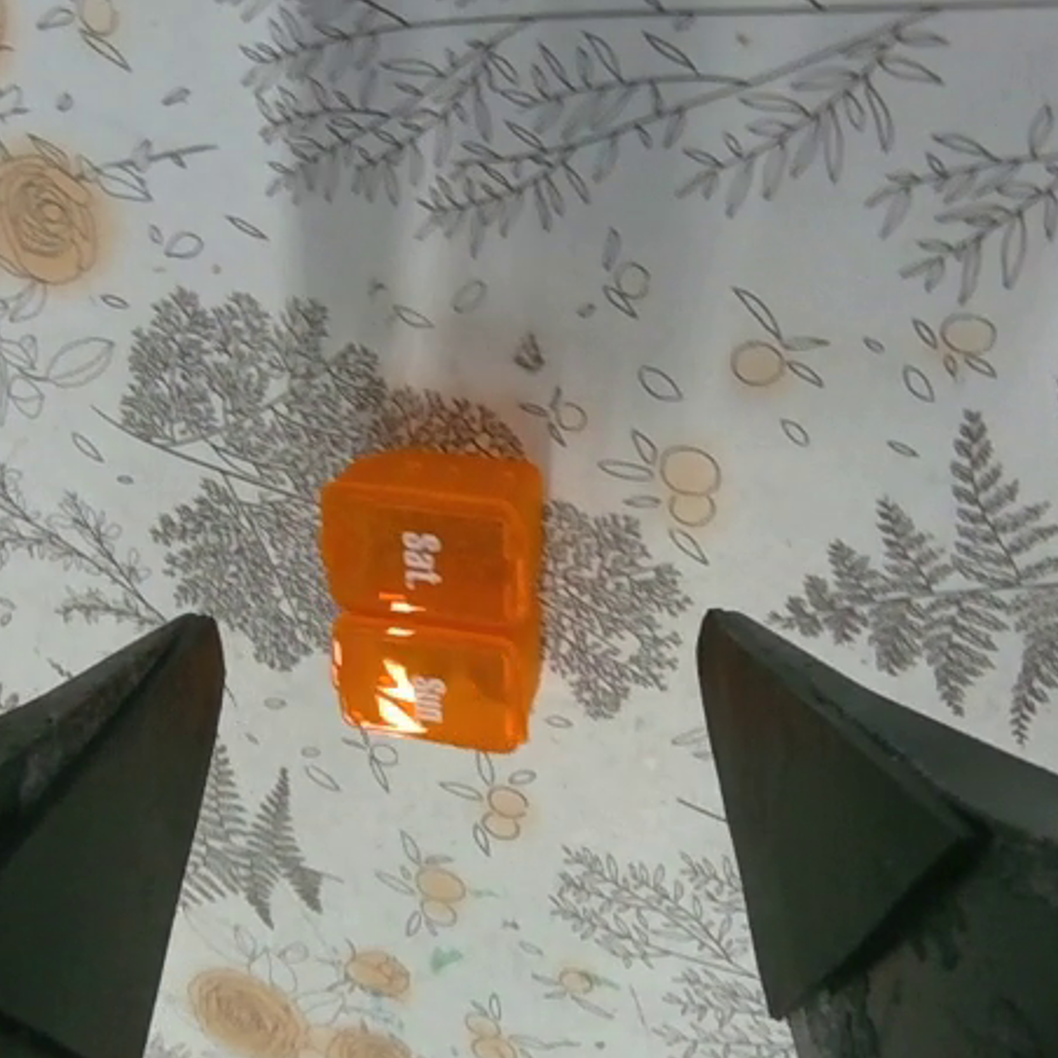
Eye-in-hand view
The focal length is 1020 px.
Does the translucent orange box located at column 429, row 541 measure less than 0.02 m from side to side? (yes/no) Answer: No.
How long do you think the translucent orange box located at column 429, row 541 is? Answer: 0.057 m.
